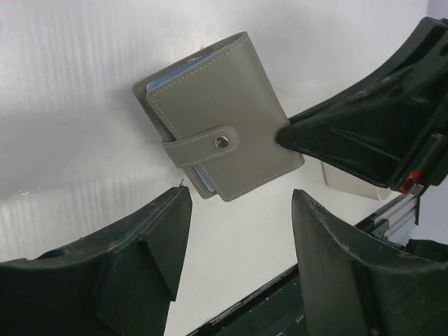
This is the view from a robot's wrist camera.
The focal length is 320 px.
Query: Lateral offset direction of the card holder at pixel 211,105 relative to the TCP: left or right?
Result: left
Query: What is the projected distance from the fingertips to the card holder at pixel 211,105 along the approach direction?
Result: 0.072 meters
